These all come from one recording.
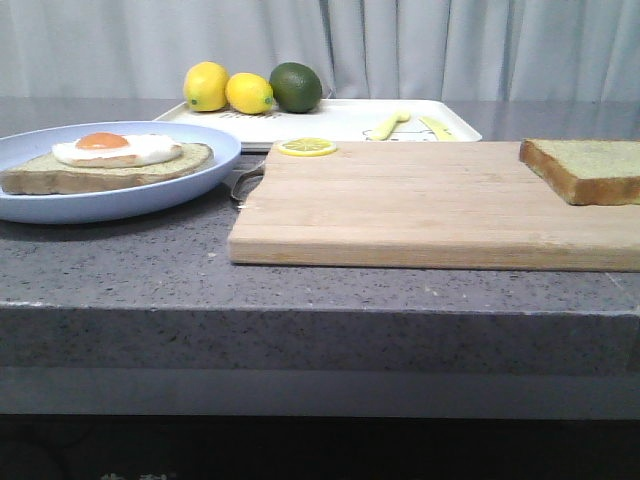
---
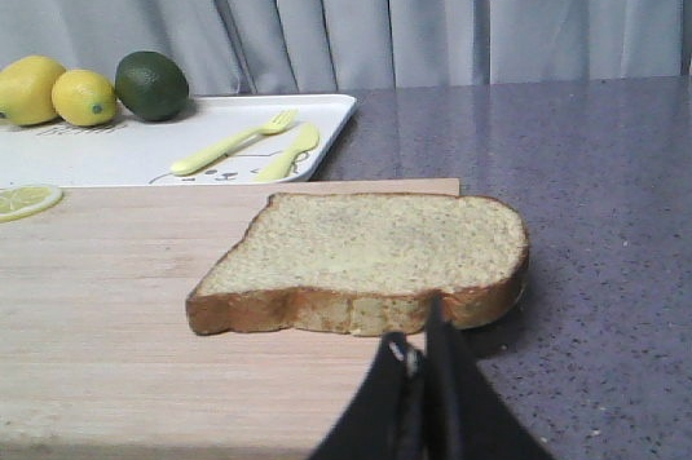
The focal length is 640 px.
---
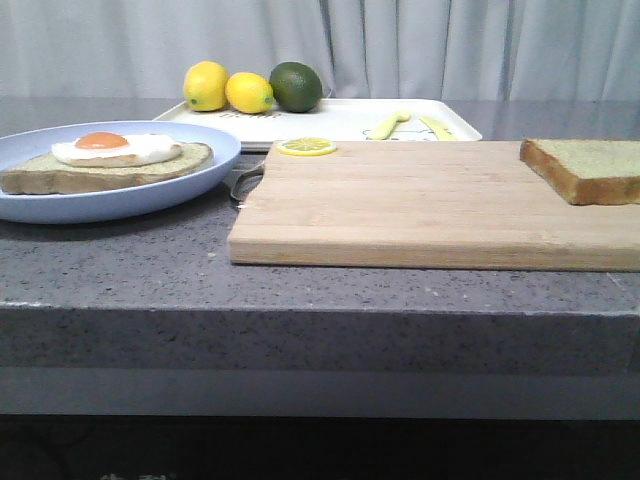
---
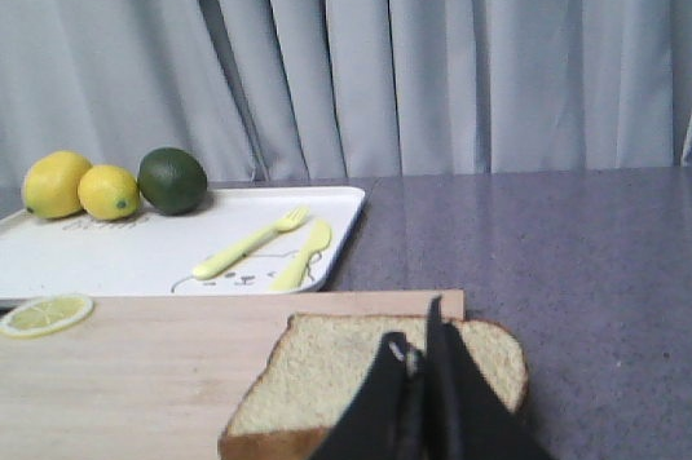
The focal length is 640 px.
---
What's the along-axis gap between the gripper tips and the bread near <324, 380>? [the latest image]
18.0 centimetres.
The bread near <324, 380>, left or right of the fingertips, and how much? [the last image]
4.9 centimetres to the left.
